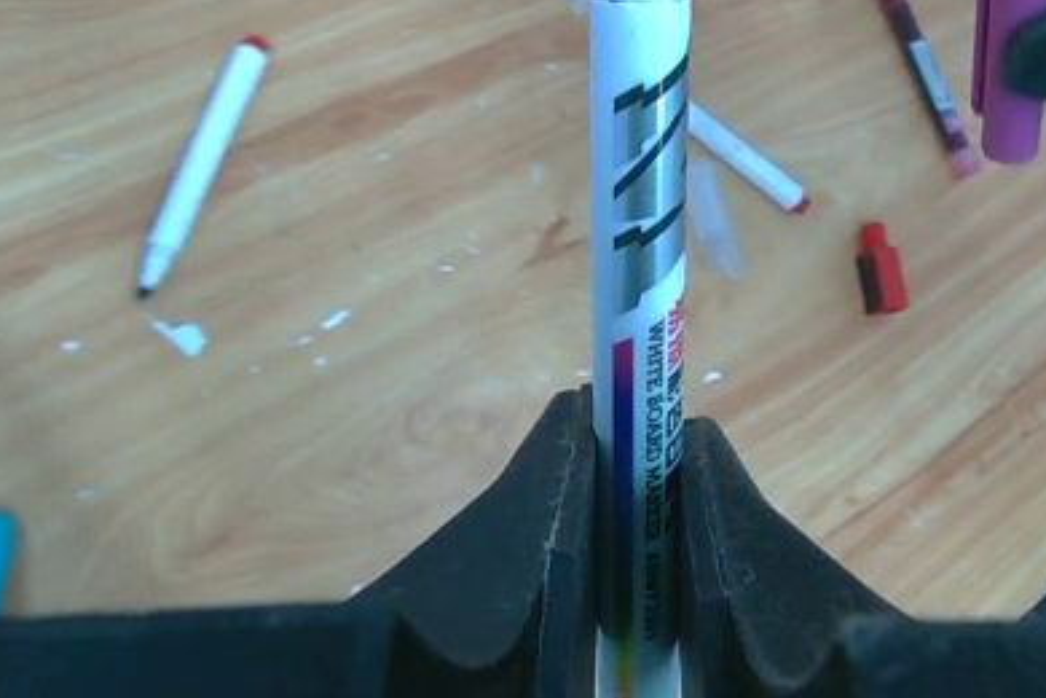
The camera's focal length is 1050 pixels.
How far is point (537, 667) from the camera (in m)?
0.074
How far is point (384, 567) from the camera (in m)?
0.300
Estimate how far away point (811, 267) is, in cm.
38.5
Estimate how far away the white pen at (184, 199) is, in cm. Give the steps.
Physical span: about 8.5 cm
Edges: (140, 296), (258, 37)
Span in the image = sqrt((258 - 140)^2 + (296 - 37)^2) = 285 px
Distance from the camera = focal length * physical span / span in the image = 1050 * 8.5 / 285 = 31.3 cm
